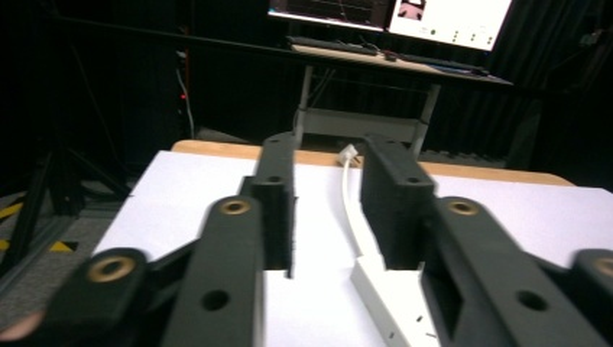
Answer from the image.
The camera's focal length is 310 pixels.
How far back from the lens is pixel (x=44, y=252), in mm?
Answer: Maybe 1116 mm.
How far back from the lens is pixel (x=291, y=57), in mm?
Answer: Maybe 1133 mm.
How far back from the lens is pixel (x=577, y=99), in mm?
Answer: Maybe 1170 mm.
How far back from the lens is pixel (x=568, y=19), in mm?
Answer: Maybe 2085 mm.
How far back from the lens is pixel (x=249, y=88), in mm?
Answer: Maybe 2070 mm.
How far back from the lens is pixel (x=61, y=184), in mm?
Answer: Maybe 1200 mm.
